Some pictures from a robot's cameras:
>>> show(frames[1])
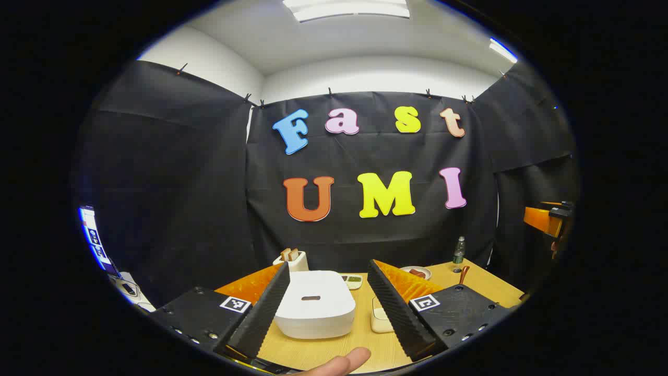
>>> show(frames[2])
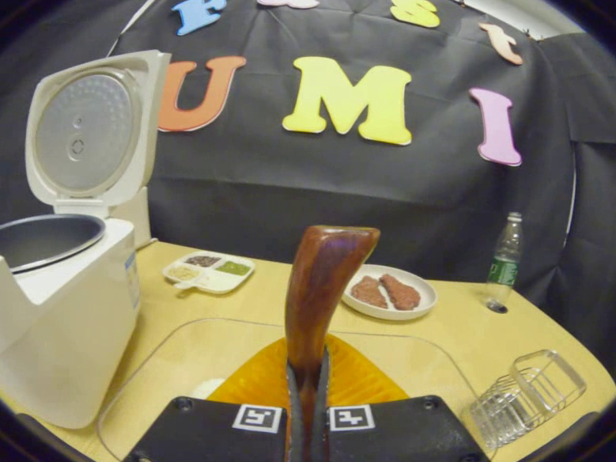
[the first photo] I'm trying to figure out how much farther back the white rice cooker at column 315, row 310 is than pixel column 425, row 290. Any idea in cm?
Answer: Around 21.8 cm, I think.
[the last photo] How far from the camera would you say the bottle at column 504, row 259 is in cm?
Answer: It's roughly 40.0 cm from the lens.
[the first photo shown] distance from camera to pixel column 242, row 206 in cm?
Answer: Approximately 88.9 cm.
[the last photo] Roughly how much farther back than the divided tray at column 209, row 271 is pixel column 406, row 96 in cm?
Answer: It's 14.5 cm deeper.
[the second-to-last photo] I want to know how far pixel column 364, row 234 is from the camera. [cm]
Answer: Depth: 90.9 cm.
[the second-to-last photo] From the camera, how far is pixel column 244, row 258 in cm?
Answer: That's 82.7 cm.
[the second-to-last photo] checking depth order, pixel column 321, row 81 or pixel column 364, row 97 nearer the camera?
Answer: Looks like pixel column 364, row 97.
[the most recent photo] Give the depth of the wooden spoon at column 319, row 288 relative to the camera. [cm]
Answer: Maybe 9.2 cm.
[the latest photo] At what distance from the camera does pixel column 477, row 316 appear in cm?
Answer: I'd say 38.4 cm.
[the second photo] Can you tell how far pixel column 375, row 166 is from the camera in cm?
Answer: 64.2 cm from the camera.
